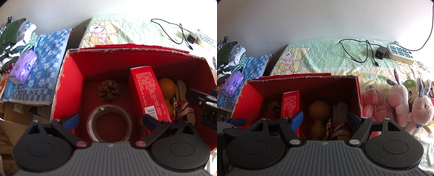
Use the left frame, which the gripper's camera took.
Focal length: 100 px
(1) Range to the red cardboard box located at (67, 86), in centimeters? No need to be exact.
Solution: 17
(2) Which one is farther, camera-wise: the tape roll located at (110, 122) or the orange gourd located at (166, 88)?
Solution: tape roll
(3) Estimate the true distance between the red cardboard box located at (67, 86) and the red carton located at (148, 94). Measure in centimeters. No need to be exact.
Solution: 15
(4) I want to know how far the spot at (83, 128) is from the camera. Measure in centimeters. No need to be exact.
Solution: 23
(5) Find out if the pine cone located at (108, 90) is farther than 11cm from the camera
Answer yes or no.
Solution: yes
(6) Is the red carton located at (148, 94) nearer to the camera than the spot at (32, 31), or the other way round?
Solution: red carton located at (148, 94)
